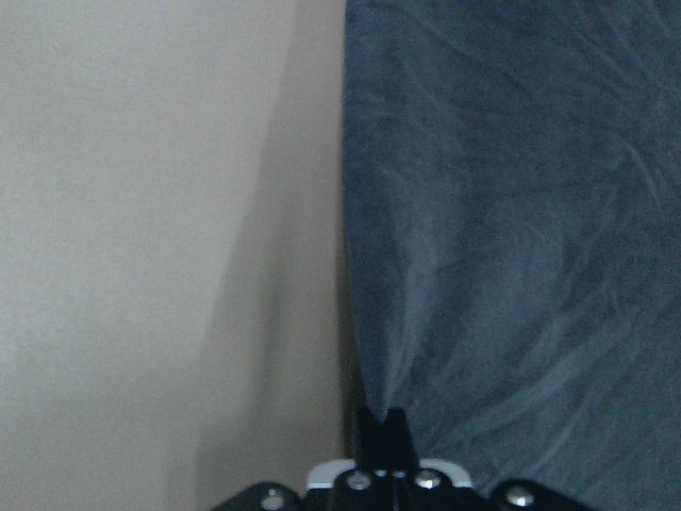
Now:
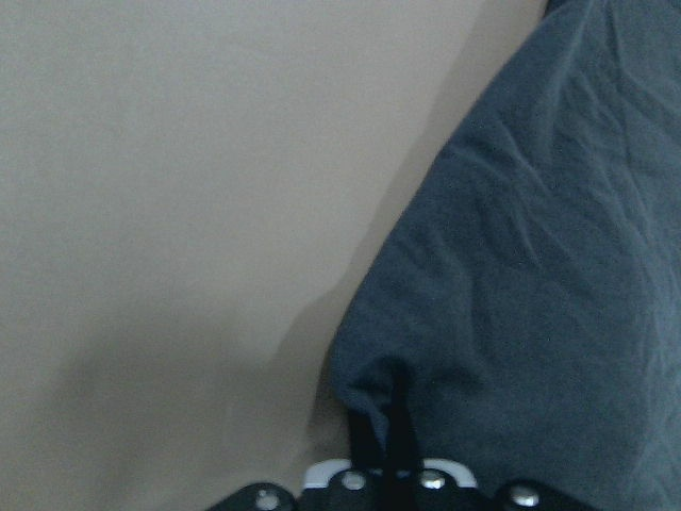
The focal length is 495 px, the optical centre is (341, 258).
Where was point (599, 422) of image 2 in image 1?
out of view
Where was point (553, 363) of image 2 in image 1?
out of view
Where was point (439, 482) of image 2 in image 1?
moved
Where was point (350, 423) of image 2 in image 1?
moved
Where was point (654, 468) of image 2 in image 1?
out of view
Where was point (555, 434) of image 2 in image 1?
out of view
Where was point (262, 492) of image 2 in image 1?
on the gripper
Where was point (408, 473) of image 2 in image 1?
on the gripper
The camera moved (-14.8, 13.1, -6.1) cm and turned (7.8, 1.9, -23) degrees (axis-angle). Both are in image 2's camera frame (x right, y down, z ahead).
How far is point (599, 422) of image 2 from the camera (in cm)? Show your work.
Same point in image 1: out of view, so can't triangulate
Depth by eye ≈ 20.4 cm
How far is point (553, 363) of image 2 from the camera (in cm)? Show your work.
Same point in image 1: out of view, so can't triangulate
Depth by eye ≈ 19.8 cm
